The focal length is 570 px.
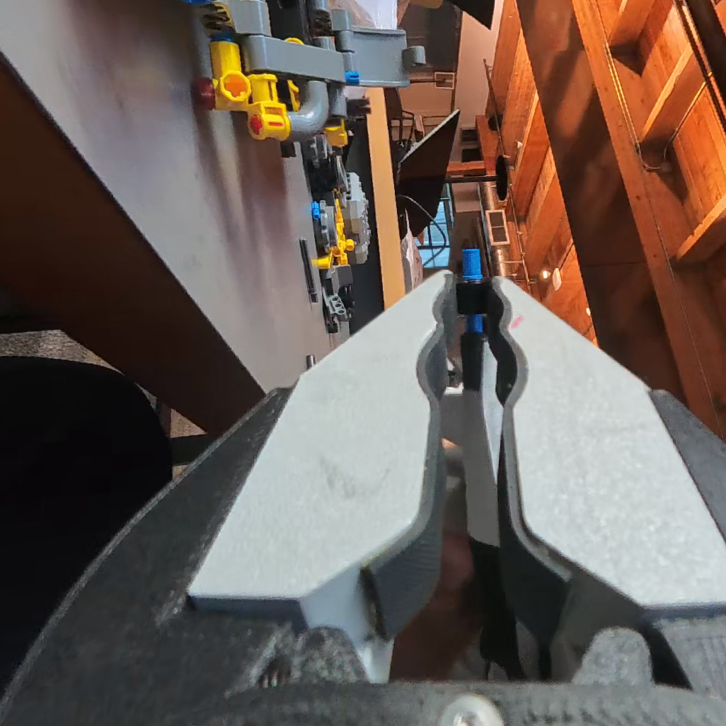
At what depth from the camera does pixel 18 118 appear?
8.5 cm

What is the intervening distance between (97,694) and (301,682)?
0.021 m

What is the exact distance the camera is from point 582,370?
3.68 inches

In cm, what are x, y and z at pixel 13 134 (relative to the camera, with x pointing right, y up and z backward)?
(-4.5, 3.2, -8.7)

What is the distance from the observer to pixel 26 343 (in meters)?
1.179

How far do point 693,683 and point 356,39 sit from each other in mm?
264

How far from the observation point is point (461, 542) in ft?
0.642

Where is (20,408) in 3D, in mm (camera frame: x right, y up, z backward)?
(-177, -23, -357)

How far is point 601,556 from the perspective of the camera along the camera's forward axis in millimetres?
65

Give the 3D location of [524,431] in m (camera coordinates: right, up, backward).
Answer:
(0.026, -0.010, -0.084)

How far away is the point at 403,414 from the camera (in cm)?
9.1

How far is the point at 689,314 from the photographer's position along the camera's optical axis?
4219mm

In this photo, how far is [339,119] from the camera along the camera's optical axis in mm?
191

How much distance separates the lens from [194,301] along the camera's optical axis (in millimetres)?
139
